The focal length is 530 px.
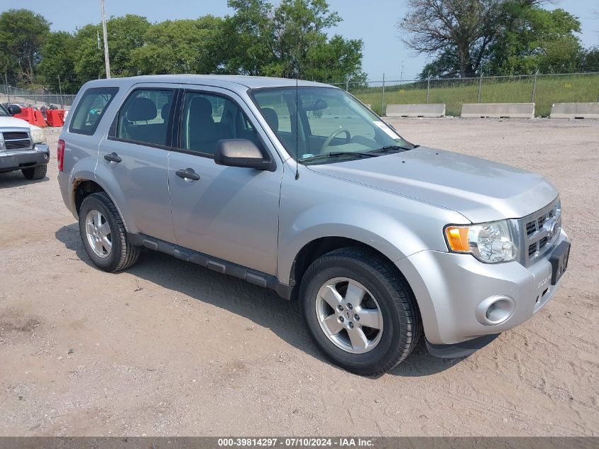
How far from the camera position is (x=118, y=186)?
4964 millimetres

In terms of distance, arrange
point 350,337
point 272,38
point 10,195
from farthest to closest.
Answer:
point 272,38
point 10,195
point 350,337

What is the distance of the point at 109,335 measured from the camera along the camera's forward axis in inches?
163

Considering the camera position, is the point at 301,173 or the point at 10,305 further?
the point at 10,305

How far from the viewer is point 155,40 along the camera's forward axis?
69863 millimetres

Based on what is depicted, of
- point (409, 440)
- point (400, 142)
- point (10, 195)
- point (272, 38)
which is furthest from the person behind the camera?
point (272, 38)

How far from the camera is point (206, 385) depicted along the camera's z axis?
346 cm

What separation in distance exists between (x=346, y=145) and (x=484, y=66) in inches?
2119

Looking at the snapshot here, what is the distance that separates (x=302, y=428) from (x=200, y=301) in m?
2.00

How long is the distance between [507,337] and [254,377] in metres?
1.94

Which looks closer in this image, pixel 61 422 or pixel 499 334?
pixel 61 422

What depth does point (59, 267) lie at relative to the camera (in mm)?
5662

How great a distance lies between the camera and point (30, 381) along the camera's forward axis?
139 inches

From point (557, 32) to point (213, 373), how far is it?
2255 inches

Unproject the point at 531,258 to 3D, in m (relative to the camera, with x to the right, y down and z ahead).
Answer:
(1.43, 0.21, 3.24)

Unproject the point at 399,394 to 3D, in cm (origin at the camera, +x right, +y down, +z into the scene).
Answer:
(64, 109, 337)

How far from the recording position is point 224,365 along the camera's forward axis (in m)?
3.70

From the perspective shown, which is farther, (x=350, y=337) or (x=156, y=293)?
(x=156, y=293)

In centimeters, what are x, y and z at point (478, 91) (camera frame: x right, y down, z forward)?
(971, -723, 2848)

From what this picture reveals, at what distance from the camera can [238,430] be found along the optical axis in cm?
303

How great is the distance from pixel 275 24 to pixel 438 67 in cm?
1837

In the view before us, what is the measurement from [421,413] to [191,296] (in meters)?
2.48

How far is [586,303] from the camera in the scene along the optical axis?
14.8ft
